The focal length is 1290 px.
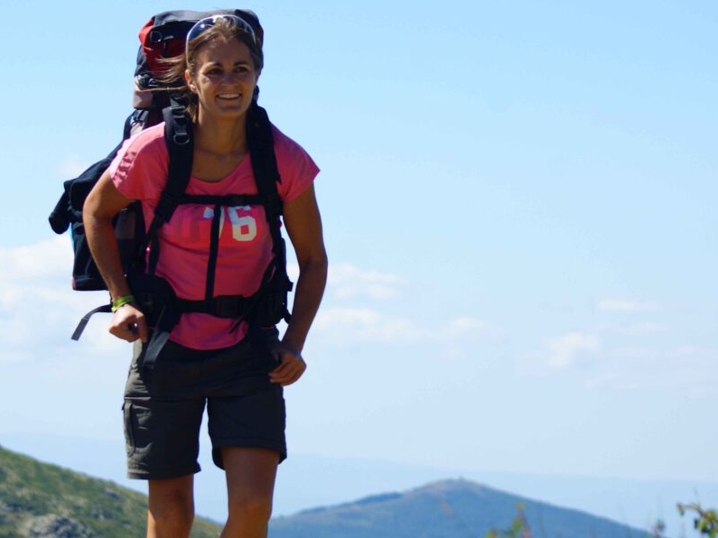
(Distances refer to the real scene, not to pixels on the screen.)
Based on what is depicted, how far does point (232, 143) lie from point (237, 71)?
0.32m

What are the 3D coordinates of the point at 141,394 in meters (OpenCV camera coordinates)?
(-0.99, 0.57, 5.89)

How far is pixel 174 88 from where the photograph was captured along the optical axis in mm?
5982

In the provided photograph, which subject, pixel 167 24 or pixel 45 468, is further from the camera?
pixel 45 468

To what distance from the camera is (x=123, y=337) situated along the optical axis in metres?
5.78

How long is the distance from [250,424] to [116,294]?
850 mm

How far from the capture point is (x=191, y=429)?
5.91 meters

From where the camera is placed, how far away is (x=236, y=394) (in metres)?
5.75

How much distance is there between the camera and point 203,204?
223 inches

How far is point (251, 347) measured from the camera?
5794mm

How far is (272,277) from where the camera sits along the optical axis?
5.92 metres

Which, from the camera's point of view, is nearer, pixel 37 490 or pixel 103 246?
pixel 103 246

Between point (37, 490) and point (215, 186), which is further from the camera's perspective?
point (37, 490)

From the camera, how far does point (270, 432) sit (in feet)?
18.7

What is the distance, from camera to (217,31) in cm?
576

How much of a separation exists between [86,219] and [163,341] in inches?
27.1

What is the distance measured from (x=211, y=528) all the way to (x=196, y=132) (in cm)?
4393

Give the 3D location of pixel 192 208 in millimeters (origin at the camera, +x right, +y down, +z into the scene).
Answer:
(-727, -263, 5646)

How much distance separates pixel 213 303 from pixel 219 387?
38 cm

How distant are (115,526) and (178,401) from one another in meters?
42.7

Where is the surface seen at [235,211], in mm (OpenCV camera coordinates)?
(-543, -252, 5671)
